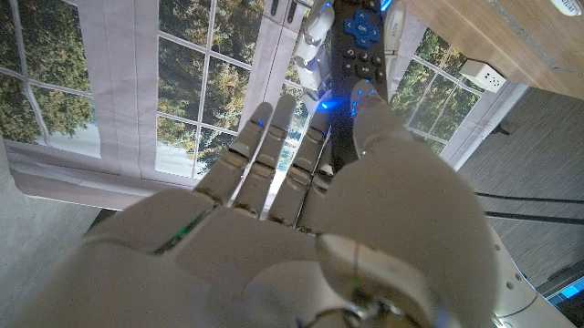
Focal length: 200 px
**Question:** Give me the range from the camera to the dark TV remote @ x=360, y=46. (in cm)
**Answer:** 16.1 centimeters

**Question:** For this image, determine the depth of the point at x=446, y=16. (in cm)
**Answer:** 51.0 centimeters

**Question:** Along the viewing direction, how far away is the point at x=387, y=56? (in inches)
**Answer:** 6.6 inches

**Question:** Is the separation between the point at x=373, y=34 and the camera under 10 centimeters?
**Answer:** no

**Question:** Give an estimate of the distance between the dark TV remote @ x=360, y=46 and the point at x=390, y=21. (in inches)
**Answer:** 1.4 inches

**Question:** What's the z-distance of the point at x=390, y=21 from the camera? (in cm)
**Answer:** 16.7 centimeters

